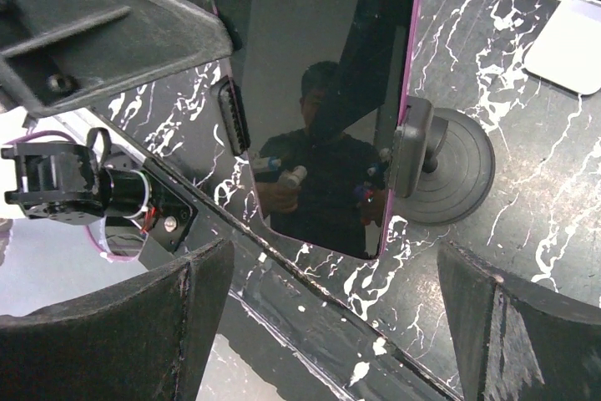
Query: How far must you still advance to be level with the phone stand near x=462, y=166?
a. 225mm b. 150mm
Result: b.
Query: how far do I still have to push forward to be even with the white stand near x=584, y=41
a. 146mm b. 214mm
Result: b.
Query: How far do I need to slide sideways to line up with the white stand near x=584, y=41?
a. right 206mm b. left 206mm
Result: a.
